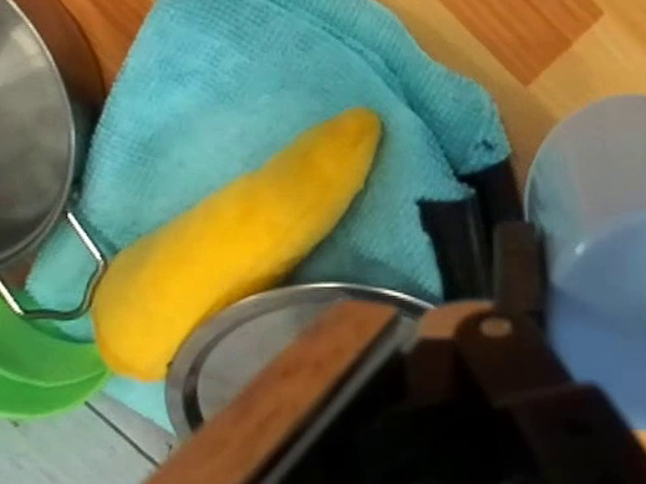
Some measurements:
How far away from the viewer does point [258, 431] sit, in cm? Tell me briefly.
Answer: The camera sees point [258, 431] at a depth of 10.4 centimetres.
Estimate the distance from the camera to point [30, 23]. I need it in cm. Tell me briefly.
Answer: Judging by eye, point [30, 23] is 26.2 centimetres from the camera.
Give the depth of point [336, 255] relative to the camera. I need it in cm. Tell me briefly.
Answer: The camera's distance to point [336, 255] comes out to 25.7 centimetres.
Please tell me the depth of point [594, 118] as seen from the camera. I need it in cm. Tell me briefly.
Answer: The z-distance from the camera to point [594, 118] is 17.4 centimetres.
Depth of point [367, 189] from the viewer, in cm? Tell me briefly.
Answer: Along the camera's viewing axis, point [367, 189] is 25.0 centimetres out.
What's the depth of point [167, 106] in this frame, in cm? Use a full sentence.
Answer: The estimated depth of point [167, 106] from the camera is 27.0 centimetres.
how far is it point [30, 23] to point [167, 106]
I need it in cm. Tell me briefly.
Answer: The distance separating point [30, 23] and point [167, 106] is roughly 4.1 centimetres.
